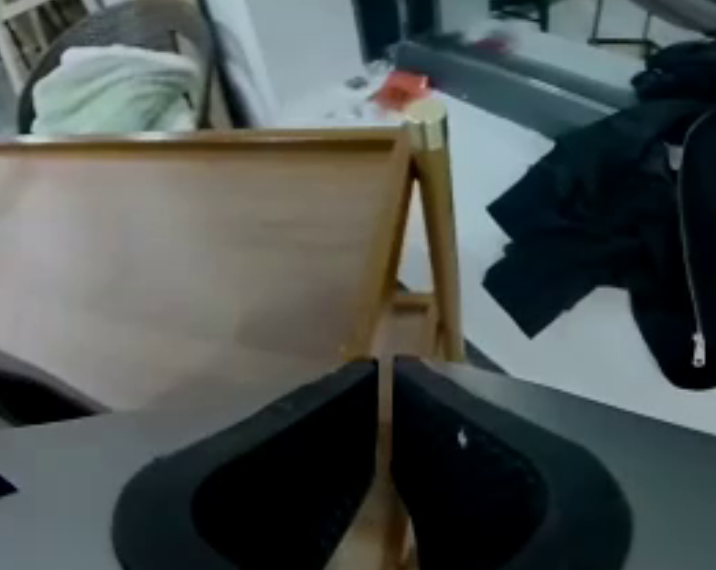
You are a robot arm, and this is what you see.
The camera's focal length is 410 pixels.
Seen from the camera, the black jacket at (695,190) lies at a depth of 15.2in.
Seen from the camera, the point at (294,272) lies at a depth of 9.2in.
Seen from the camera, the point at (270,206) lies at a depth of 10.5in.
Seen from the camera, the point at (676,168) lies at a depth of 16.0in.
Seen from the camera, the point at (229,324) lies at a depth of 8.9in.
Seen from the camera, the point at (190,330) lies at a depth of 9.1in.
